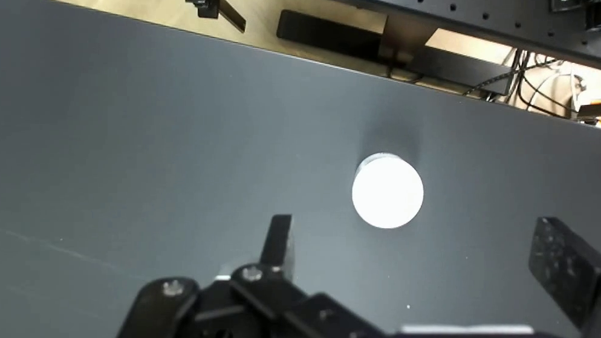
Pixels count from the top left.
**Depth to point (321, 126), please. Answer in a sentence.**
Point (321, 126) appears at a camera distance of 42.3 cm.

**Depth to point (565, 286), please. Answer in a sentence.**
Point (565, 286) appears at a camera distance of 13.1 cm.

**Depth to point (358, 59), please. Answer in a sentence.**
Point (358, 59) appears at a camera distance of 113.6 cm.

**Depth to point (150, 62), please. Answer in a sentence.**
Point (150, 62) appears at a camera distance of 43.8 cm.

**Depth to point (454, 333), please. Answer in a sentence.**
Point (454, 333) appears at a camera distance of 9.3 cm.

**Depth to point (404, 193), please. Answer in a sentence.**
Point (404, 193) appears at a camera distance of 34.2 cm.

